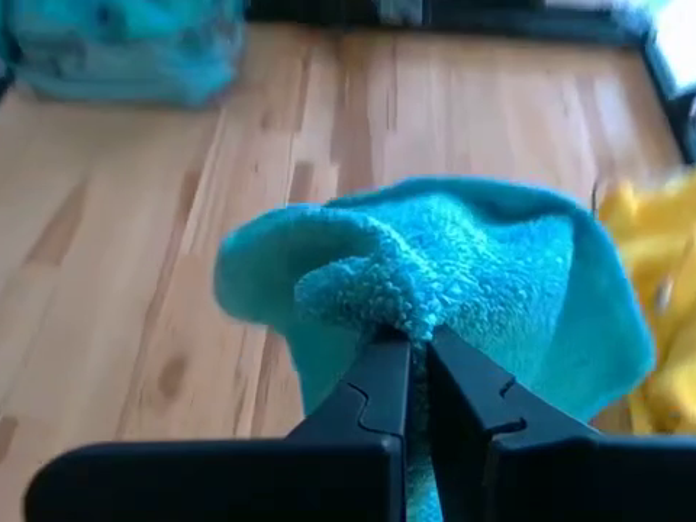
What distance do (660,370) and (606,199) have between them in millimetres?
139

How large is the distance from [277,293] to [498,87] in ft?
1.606

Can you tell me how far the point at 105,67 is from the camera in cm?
46.8

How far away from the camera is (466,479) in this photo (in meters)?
0.068

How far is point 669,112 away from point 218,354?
544mm

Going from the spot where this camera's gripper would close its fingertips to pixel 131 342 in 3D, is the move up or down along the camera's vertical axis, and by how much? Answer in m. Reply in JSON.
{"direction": "down", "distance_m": 0.045}

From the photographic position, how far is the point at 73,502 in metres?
0.037

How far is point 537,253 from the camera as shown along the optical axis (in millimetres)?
134

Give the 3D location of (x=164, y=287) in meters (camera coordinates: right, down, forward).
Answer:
(-0.152, 0.022, 0.401)

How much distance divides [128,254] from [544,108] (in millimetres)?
456

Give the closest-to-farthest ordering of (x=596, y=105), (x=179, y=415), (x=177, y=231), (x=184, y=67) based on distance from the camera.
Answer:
(x=179, y=415) < (x=177, y=231) < (x=184, y=67) < (x=596, y=105)

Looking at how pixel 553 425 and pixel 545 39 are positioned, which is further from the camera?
pixel 545 39

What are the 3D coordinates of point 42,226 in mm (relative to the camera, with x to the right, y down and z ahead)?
(-270, -30, 433)

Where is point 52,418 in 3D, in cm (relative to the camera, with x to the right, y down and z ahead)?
(-21.1, 11.3, 34.7)

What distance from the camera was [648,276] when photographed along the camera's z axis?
0.949 ft

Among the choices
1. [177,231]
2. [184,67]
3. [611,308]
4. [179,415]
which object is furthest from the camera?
[184,67]

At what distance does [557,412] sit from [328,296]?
0.061 metres

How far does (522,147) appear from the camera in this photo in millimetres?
487

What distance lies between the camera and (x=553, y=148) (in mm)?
487

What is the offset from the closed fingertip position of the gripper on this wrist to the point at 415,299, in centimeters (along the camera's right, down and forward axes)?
(-0.2, -1.0, -0.6)

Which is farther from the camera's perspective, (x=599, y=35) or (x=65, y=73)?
(x=599, y=35)

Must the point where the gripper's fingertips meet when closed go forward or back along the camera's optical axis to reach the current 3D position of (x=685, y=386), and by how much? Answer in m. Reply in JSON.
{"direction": "forward", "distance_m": 0.123}

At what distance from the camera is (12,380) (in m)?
0.361

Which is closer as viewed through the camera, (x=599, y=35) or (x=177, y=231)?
(x=177, y=231)

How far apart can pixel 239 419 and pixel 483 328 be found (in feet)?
0.896

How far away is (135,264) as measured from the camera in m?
0.413

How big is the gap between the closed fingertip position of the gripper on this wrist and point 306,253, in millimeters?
43
